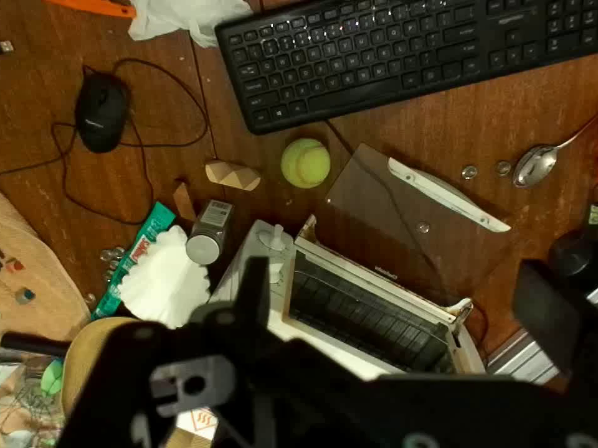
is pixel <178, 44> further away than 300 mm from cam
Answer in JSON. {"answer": true}
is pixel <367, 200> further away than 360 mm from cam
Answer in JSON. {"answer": true}
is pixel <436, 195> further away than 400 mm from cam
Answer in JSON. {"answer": true}
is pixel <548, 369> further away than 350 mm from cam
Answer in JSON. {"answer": true}
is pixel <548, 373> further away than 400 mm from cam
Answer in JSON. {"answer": true}
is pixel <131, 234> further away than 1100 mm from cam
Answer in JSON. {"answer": false}
